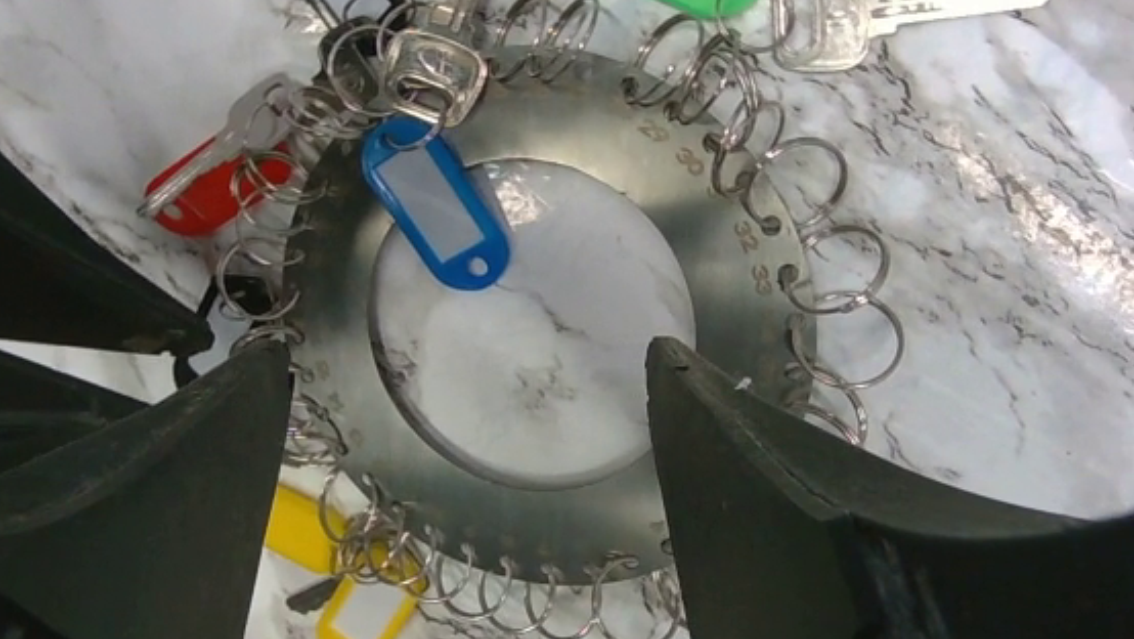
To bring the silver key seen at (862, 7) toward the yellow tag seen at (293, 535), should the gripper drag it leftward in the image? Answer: Yes.
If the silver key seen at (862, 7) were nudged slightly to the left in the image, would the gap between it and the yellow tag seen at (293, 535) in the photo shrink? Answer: Yes.
